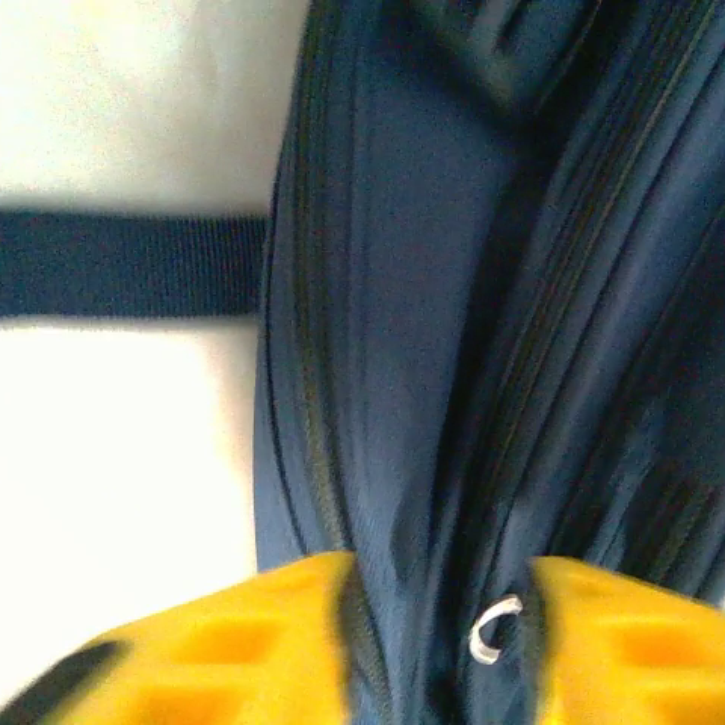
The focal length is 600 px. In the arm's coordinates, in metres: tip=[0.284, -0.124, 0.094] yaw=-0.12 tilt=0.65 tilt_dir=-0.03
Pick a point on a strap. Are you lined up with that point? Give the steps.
Strap: pixel (80, 265)
Where the gripper would land if it went straight down: (249, 398)
Offset right in the image ~ -0.031 m
Offset up in the image ~ 0.040 m
Image right, in the arm's axes = (cos(yaw), sin(yaw)) = (cos(-0.12), sin(-0.12)) = (0.993, -0.120)
Image up, in the arm's axes = (-sin(yaw), cos(yaw)) = (0.120, 0.993)
Move = offset right * image right + offset up * image up = -0.031 * (0.993, -0.120) + 0.040 * (0.120, 0.993) = (-0.026, 0.043) m
New position = tip + move = (0.284, -0.124) + (-0.026, 0.043) = (0.258, -0.081) m
Length of the move = sqrt((-0.026)**2 + 0.043**2) = 0.050 m
Lined up (within 0.02 m)? 0.050 >= 0.02, so no
